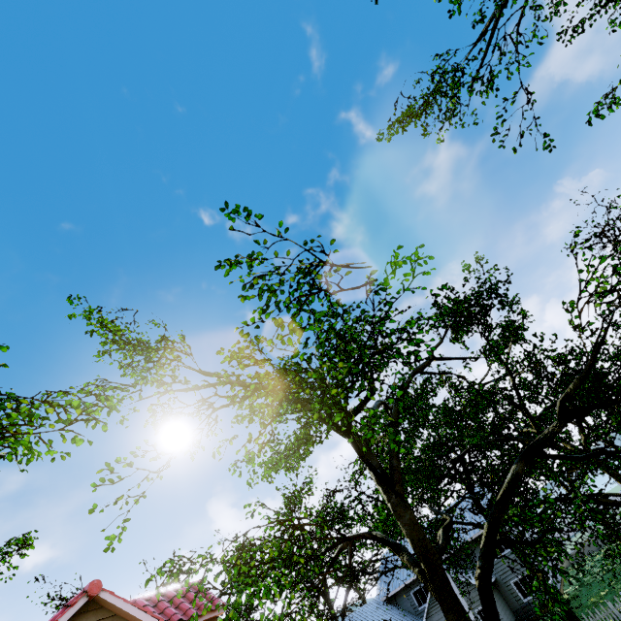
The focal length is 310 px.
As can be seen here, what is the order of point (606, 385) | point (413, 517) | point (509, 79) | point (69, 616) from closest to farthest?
1. point (413, 517)
2. point (69, 616)
3. point (606, 385)
4. point (509, 79)

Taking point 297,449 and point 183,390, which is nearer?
point 183,390

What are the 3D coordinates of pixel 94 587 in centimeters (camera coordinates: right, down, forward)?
(-555, 712, 798)

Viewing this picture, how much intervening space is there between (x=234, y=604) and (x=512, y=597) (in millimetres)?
34243

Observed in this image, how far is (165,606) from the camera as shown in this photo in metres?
9.59

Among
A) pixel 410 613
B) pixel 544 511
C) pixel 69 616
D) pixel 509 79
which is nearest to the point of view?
pixel 544 511

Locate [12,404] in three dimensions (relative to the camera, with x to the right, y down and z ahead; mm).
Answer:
(-8100, 2542, 8430)

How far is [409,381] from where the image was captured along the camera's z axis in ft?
29.3

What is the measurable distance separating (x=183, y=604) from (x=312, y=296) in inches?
447

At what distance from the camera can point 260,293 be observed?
4.85 meters

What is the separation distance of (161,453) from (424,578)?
18.9 ft

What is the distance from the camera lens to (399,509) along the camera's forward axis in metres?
6.18

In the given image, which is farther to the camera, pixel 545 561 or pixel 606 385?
pixel 606 385

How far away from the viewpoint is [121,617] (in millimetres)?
8172

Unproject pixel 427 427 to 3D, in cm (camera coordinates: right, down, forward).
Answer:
(788, 788, 2092)

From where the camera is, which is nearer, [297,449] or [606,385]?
[297,449]

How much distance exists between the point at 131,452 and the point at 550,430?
26.5 feet

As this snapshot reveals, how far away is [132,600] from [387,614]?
99.8 ft

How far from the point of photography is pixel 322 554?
6859 millimetres

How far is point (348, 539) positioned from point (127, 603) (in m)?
6.35

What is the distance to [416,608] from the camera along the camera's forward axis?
1179 inches

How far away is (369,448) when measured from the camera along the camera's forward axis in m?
7.76

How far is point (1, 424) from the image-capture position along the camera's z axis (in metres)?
7.15
